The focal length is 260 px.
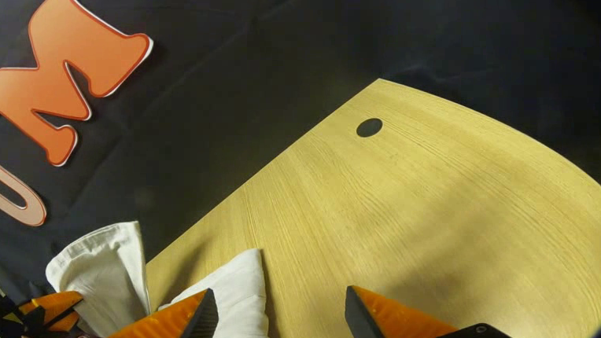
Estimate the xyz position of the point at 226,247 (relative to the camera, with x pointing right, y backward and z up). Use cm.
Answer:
(-14.5, -45.8, -17.5)

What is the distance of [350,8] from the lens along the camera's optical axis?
40.0cm

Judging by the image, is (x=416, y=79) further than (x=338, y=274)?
Yes

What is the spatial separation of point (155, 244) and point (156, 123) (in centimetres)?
41.2

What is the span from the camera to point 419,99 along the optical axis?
44.5cm

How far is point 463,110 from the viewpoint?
364 mm

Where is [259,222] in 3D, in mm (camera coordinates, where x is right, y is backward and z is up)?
(-75, -455, -114)

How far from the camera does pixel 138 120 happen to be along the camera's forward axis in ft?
1.259

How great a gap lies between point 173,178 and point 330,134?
357 mm

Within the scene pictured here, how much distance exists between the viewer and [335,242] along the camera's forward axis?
33.5cm

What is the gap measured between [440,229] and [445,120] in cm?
22.2

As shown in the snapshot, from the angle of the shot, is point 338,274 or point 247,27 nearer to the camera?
point 338,274

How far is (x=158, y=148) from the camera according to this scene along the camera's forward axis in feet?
1.429

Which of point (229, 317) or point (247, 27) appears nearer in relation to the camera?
point (229, 317)

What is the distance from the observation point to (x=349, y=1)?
38.8 centimetres

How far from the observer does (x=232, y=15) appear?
34.0cm

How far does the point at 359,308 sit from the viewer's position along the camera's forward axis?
0.114 m

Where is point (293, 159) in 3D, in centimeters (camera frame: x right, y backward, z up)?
(-1.6, -54.3, 2.4)

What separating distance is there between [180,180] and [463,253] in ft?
1.746

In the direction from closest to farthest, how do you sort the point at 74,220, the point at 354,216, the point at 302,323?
the point at 302,323
the point at 354,216
the point at 74,220

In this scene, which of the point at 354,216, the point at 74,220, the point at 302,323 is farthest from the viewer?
the point at 74,220

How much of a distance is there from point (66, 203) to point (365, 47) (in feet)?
2.638

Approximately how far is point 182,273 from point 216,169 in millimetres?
285
